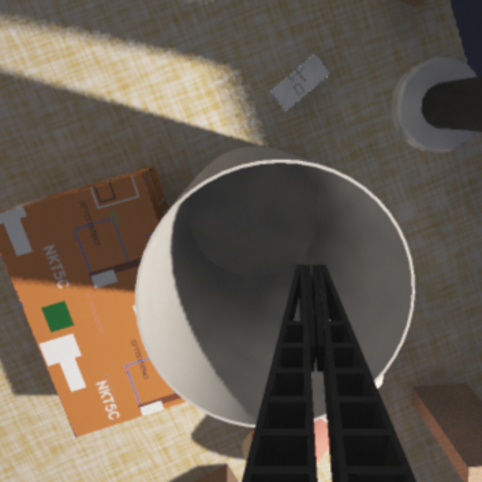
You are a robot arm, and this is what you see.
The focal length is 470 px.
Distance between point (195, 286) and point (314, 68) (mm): 219
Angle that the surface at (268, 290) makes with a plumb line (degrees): 2
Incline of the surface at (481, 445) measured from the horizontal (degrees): 90
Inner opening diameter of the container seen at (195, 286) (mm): 137
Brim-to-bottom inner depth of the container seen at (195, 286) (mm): 230
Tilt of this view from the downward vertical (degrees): 14
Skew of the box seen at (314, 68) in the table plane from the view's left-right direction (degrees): 41
